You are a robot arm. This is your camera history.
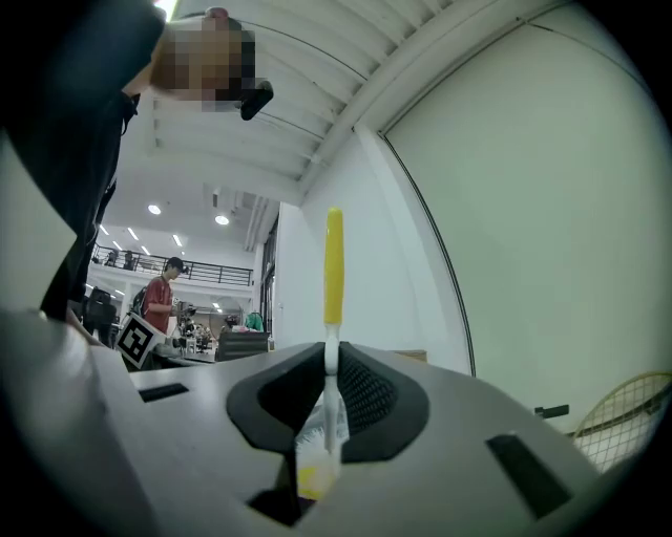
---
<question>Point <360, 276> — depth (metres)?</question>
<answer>0.92 m</answer>
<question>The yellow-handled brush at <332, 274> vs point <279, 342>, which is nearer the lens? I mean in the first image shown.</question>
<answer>the yellow-handled brush at <332, 274></answer>
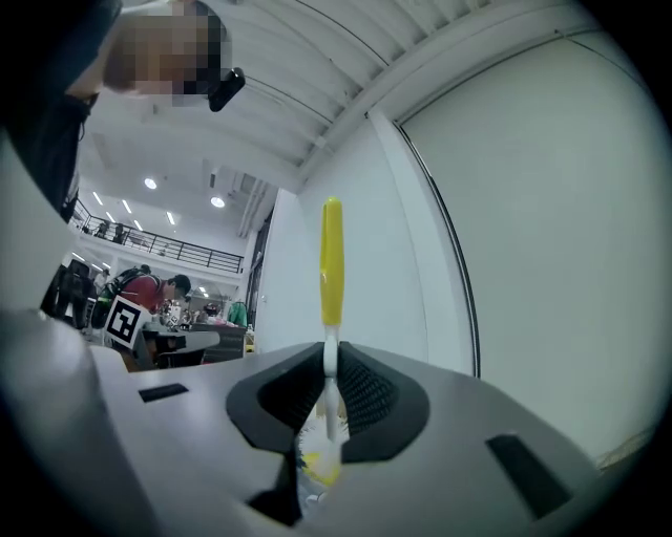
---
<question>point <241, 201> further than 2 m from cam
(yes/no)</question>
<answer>yes</answer>
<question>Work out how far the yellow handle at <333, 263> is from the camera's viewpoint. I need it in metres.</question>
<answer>0.11 m</answer>
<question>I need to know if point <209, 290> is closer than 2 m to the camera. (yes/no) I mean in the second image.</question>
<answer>no</answer>
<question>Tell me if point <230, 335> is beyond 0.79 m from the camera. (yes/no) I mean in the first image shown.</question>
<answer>yes</answer>
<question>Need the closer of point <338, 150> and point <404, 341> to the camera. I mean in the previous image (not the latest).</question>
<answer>point <404, 341></answer>
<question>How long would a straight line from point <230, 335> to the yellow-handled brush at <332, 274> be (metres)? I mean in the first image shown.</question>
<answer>1.65 m</answer>
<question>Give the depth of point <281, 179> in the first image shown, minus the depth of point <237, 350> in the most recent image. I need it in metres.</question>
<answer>0.59 m</answer>
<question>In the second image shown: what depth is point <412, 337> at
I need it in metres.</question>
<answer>0.48 m</answer>
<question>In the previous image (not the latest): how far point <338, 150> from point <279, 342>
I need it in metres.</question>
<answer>2.47 m</answer>
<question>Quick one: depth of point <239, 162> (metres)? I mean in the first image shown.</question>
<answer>1.49 m</answer>
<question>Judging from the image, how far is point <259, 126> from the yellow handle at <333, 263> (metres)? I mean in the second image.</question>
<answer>1.92 m</answer>
